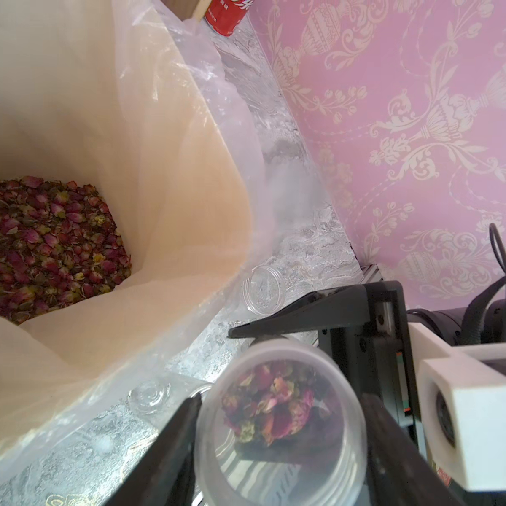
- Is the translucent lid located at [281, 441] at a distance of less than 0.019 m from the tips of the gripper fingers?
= yes
